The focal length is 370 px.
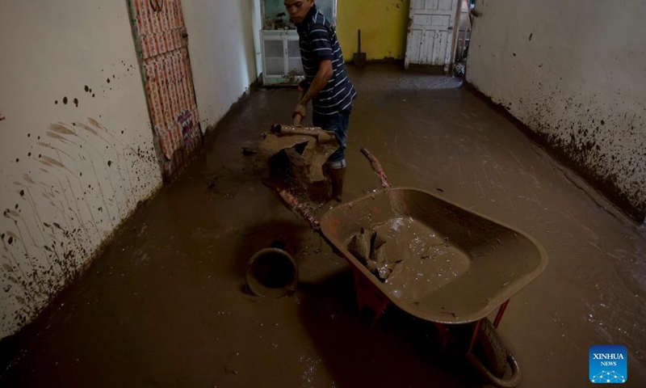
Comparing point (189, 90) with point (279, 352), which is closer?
point (279, 352)

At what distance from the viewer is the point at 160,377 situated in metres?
1.66

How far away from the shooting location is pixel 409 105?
518 centimetres

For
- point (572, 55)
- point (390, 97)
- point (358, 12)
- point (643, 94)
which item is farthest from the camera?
point (358, 12)

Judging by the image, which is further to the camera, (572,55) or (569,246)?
(572,55)

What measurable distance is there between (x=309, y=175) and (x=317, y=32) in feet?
2.72

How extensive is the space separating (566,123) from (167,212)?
11.9 feet

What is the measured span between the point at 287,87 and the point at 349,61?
2.31 m

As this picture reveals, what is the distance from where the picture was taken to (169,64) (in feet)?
10.1

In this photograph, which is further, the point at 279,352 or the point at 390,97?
the point at 390,97

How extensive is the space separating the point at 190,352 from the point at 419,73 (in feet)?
20.8

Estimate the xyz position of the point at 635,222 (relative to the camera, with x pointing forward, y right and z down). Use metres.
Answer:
(2.62, 2.21, 0.20)

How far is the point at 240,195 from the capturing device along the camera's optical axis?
121 inches

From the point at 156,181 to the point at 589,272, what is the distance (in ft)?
10.1

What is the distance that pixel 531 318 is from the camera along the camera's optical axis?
76.1 inches

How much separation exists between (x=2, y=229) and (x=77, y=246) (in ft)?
1.71

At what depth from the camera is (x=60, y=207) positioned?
196cm

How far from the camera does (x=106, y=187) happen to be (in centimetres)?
234

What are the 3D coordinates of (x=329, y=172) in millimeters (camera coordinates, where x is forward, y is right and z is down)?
(2707, 44, -156)

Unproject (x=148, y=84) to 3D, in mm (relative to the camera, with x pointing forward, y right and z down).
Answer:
(2762, -1294, -814)

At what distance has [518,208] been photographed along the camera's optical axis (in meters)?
2.84

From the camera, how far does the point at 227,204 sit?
2.93m

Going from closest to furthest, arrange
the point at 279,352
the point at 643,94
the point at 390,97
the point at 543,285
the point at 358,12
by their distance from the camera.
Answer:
the point at 279,352, the point at 543,285, the point at 643,94, the point at 390,97, the point at 358,12
